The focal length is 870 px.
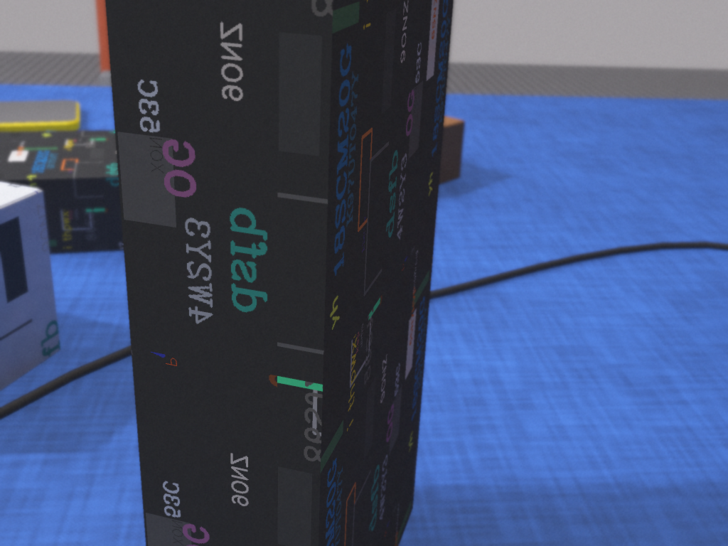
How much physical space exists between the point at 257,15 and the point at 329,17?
11 mm

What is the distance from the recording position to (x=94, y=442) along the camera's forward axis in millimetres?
290

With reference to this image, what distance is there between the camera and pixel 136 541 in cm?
24.7

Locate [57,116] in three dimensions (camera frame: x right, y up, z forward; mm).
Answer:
(-228, 117, 647)

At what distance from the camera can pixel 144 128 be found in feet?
0.445

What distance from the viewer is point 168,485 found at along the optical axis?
163 mm

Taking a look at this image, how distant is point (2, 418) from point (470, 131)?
0.471 metres

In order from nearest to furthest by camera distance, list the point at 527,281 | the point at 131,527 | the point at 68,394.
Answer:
the point at 131,527
the point at 68,394
the point at 527,281

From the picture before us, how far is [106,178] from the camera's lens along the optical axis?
0.422m

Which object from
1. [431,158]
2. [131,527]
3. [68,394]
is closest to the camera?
[431,158]

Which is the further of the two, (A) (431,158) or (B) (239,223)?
(A) (431,158)

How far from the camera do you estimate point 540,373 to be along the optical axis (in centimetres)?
34.4

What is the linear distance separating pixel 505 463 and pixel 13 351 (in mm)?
181

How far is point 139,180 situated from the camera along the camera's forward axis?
0.140 m

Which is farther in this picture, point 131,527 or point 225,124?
point 131,527

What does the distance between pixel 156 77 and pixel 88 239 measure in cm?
31.9

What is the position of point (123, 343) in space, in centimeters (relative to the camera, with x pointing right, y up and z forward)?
(-9.7, -2.9, 35.2)

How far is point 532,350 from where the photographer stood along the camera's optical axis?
0.361 m

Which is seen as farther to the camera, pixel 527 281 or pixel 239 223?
pixel 527 281

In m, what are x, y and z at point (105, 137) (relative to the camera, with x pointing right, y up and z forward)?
(-0.144, 0.075, 0.483)

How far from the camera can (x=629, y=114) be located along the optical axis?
0.768 meters

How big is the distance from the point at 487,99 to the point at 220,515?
68.7 cm

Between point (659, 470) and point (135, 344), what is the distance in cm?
20.1
